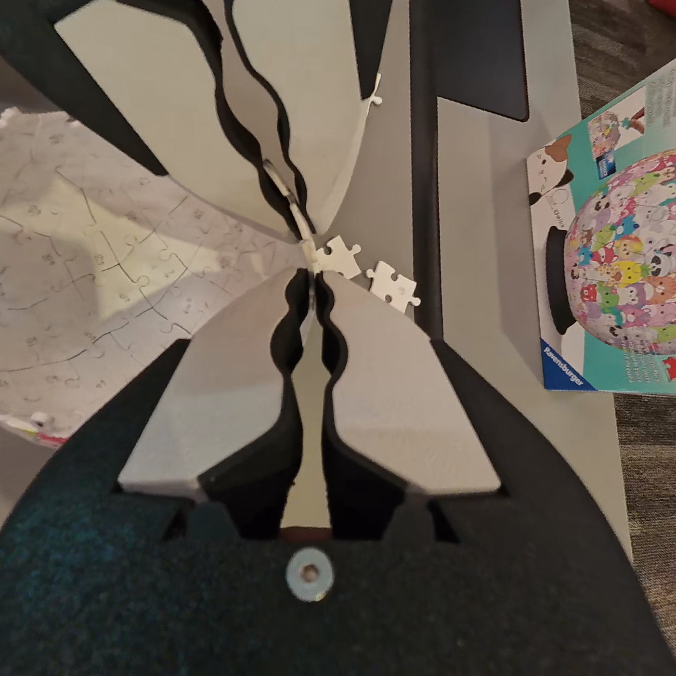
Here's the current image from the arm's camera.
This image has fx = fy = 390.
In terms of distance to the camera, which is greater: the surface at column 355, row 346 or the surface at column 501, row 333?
The surface at column 501, row 333.
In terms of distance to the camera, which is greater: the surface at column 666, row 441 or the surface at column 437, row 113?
The surface at column 666, row 441.
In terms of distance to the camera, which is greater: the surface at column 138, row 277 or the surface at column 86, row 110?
The surface at column 138, row 277.
